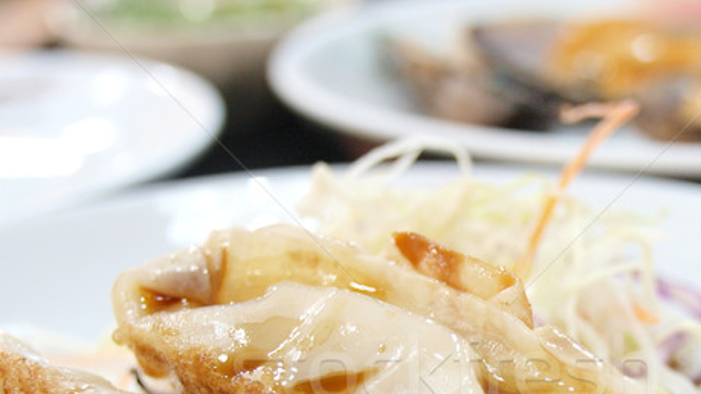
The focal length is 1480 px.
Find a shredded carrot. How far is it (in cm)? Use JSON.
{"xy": [576, 164], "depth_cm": 27.2}
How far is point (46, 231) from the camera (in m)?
0.294
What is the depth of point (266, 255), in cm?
21.5
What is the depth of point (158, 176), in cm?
33.4
